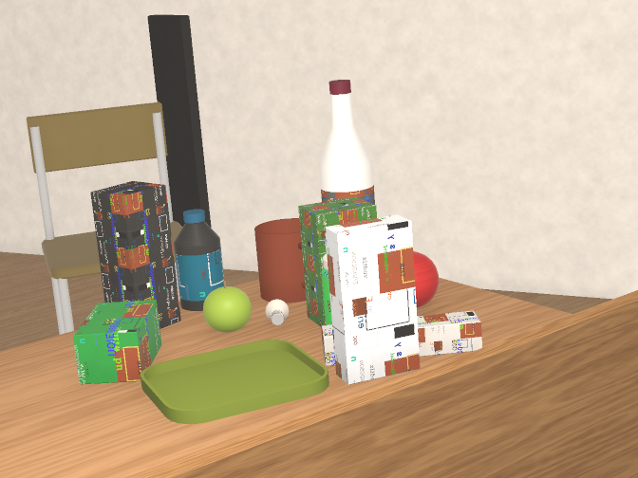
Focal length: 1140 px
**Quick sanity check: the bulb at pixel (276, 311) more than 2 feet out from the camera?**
yes

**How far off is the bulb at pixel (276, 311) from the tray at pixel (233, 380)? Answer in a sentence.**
It's about 0.6 feet.

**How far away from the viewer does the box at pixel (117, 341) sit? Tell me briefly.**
Somewhere near 4.4 feet.

